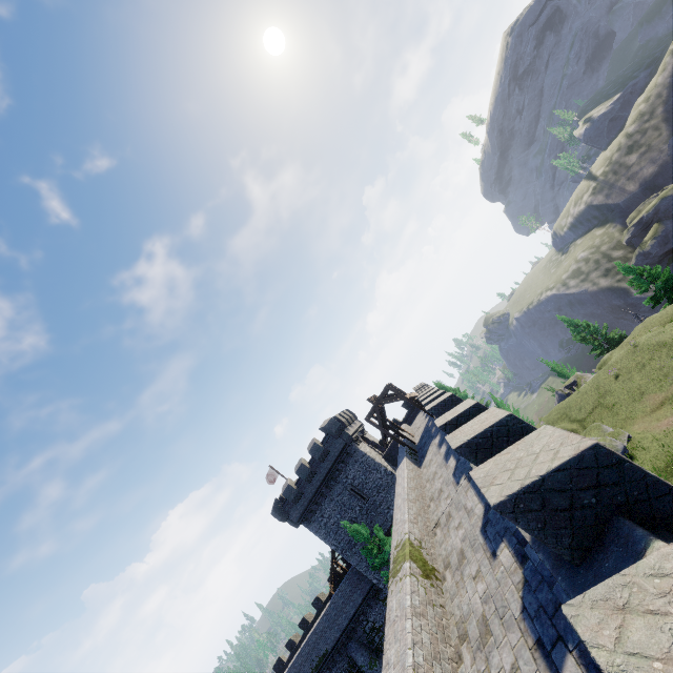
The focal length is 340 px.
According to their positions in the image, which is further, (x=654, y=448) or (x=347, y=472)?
(x=347, y=472)

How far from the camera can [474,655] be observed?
5930mm

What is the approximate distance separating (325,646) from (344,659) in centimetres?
245

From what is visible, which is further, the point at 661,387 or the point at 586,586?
the point at 661,387

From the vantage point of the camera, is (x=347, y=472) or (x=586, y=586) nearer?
(x=586, y=586)

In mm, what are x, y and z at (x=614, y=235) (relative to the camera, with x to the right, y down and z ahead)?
(64524, -23541, 78062)

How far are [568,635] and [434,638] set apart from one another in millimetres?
3078

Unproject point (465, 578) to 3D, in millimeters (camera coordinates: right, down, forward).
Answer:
(2964, 5577, 7742)

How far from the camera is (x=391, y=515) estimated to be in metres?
33.1

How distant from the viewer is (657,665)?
59.7 inches

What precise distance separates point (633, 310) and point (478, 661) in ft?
295

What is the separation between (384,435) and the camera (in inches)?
1005

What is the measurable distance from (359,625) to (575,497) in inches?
1708

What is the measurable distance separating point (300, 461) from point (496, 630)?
102ft

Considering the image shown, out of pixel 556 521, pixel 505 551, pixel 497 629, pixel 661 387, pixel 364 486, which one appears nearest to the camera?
pixel 556 521

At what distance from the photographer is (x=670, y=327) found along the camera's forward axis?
27.7 meters

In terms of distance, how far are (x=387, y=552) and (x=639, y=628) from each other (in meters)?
27.0

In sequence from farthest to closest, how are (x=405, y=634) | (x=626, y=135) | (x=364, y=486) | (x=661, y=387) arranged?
(x=626, y=135) > (x=364, y=486) > (x=661, y=387) > (x=405, y=634)

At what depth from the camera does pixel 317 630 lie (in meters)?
36.1

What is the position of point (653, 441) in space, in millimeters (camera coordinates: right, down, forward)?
(19756, 6520, 20969)

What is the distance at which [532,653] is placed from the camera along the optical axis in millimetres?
4852

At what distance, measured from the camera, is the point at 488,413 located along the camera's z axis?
742 centimetres

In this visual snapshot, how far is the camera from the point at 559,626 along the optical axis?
4668mm
